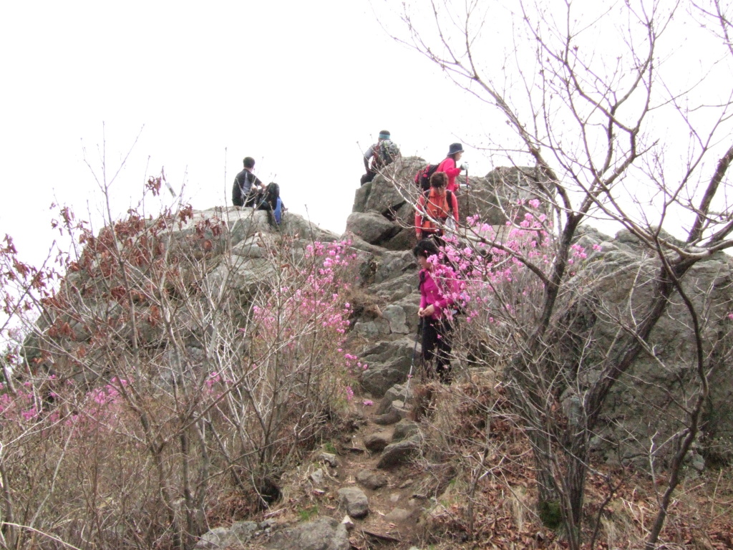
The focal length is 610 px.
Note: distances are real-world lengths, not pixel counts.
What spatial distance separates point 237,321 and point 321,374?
160cm

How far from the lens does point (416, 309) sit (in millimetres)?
10305

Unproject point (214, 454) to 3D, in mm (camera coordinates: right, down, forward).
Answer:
(-1466, 1728, 5859)

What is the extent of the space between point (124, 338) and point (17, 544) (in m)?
1.85

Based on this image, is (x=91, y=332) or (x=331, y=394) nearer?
(x=91, y=332)

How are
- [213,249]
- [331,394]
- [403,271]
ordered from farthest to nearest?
[403,271] > [331,394] > [213,249]

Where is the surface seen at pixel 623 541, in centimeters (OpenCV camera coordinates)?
(199, 206, 470)

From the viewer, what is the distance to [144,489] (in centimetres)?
480

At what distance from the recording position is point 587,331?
5.80 meters

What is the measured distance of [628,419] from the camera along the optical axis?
18.7 ft

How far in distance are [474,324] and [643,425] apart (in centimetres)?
181

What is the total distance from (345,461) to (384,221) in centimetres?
790

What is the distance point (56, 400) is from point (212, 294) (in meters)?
1.84

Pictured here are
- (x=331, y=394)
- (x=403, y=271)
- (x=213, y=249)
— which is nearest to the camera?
(x=213, y=249)

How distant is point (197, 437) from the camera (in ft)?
17.1

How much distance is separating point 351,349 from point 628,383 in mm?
4946

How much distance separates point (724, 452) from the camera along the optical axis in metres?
5.56

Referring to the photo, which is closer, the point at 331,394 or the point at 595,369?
the point at 595,369

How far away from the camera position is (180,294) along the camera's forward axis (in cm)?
530

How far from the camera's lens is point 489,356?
6.54 m

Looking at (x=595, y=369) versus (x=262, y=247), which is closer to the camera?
(x=595, y=369)

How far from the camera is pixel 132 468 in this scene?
4.79 meters

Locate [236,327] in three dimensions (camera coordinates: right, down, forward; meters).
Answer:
(-1.30, 0.53, 6.07)
